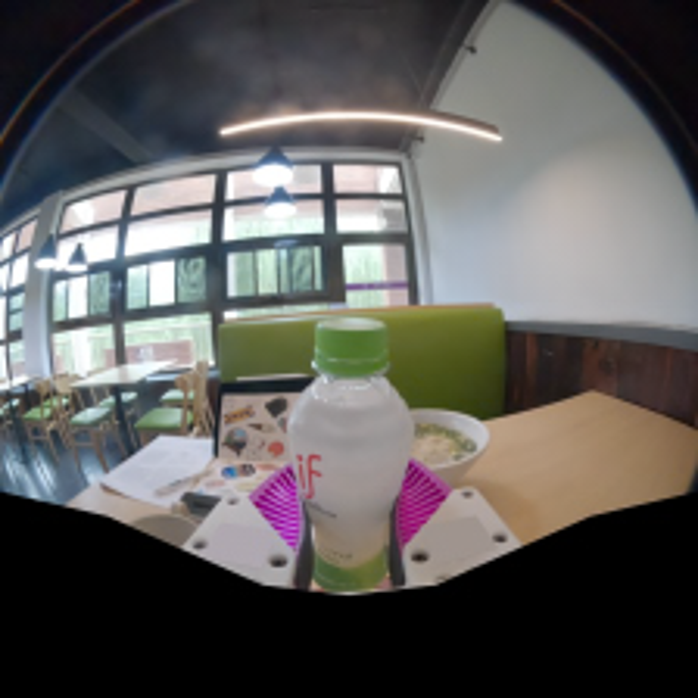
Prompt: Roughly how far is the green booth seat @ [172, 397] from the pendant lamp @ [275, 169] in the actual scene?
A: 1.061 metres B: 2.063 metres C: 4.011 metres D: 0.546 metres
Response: B

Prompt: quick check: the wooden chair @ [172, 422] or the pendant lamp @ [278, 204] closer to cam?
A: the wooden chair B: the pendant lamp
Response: A

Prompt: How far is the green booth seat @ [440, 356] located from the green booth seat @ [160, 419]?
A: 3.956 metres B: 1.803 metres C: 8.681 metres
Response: B

